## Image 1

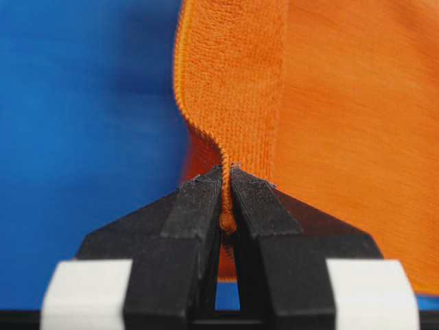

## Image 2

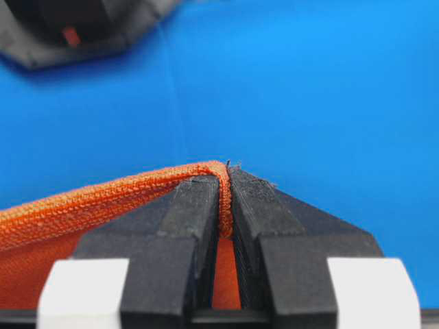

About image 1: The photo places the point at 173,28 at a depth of 10.4in.
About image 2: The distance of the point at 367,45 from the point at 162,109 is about 6.9in.
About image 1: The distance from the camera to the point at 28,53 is 10.1in.
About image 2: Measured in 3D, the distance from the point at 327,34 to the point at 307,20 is 0.9in.
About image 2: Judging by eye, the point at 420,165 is 11.5in from the camera.
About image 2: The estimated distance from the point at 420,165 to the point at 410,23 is 5.5in.
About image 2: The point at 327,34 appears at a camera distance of 14.4in.
